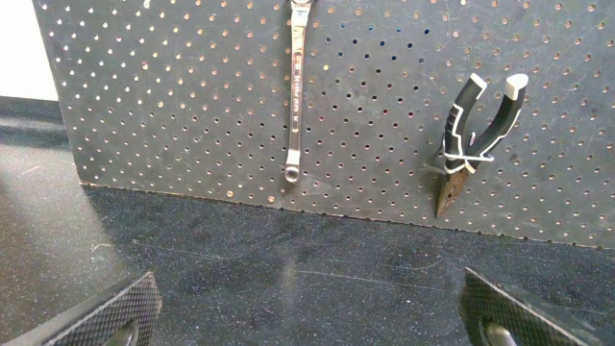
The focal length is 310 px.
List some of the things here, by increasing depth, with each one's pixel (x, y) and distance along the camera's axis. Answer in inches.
- black handled pliers: [463, 157], 11.4 in
- black metal pegboard: [171, 96], 13.6 in
- silver wrench: [295, 147], 13.7 in

